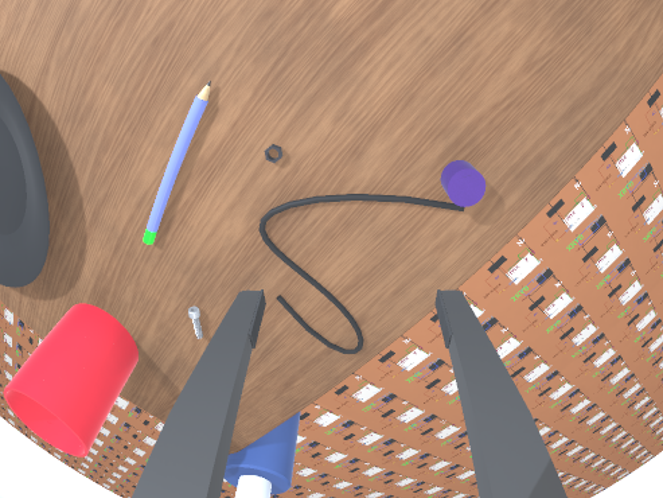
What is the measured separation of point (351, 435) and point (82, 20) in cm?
209.1

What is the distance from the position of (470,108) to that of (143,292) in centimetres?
28.0

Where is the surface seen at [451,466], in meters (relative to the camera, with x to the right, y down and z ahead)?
(0.773, 1.447, 2.060)

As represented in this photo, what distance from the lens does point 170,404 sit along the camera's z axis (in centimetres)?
35.6

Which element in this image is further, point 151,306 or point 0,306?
point 0,306

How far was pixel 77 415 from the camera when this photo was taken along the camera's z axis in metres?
0.217

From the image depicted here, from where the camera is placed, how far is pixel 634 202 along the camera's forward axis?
1.126 meters

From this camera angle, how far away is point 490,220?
0.231 m

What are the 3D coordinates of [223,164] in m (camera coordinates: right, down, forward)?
(-0.069, -0.053, 0.223)

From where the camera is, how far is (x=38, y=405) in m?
0.246

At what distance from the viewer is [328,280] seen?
0.261m

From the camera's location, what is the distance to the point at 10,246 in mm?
260

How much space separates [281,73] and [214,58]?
0.043 m

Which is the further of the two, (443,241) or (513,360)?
(513,360)

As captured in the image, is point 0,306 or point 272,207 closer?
point 272,207

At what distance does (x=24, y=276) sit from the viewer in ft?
0.847

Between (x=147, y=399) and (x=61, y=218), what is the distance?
0.723ft
